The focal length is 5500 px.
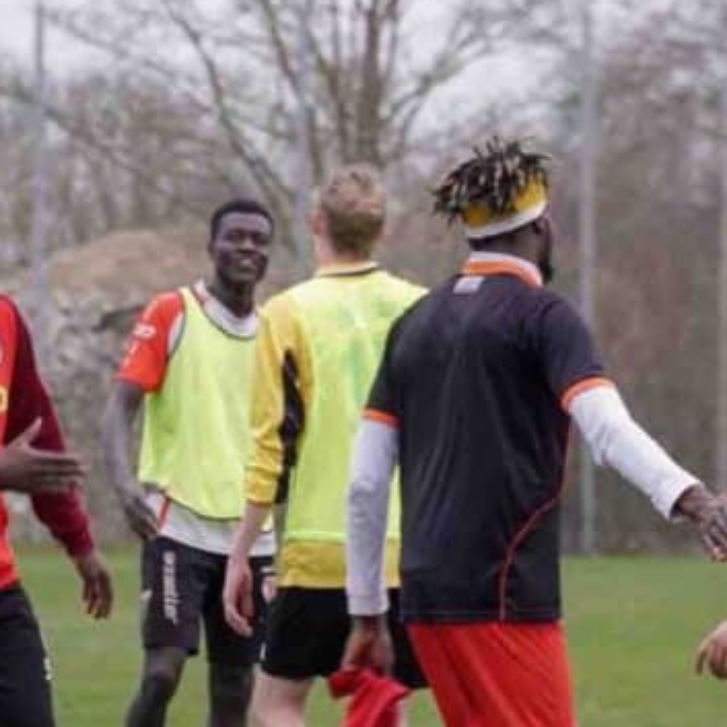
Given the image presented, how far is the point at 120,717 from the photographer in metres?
28.3

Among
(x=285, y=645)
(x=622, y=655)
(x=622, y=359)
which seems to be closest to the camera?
(x=285, y=645)

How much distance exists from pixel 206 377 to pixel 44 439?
3611 millimetres

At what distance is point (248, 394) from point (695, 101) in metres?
56.5

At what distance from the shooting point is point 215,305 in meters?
17.7

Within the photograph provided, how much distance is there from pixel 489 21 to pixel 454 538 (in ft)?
205

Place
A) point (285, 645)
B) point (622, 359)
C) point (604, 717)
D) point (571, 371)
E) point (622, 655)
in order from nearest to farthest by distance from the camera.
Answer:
point (571, 371) < point (285, 645) < point (604, 717) < point (622, 655) < point (622, 359)

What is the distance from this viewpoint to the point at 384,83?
7411cm

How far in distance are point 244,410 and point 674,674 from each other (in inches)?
660

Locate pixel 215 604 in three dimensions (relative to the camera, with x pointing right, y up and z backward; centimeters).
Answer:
(-47, -77, -1746)

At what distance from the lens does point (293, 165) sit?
7230 centimetres

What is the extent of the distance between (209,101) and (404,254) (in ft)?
12.7

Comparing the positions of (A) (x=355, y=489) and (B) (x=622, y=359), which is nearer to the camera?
(A) (x=355, y=489)

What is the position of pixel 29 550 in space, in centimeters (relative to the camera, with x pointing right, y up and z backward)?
(-370, -208, -6099)

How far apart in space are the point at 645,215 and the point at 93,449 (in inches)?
354

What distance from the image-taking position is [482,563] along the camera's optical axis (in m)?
11.7

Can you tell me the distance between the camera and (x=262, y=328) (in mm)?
15322

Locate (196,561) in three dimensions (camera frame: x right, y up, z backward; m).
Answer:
(-0.53, -0.63, -17.48)

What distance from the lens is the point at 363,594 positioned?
1229 cm

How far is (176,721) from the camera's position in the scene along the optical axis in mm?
27986

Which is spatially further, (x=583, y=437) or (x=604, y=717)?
(x=604, y=717)

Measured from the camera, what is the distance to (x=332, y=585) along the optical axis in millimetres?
15231

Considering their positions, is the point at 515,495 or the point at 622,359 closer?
the point at 515,495
